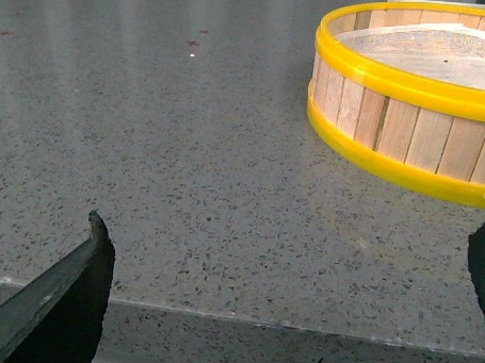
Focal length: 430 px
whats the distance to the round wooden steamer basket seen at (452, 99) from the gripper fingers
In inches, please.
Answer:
6.1 inches
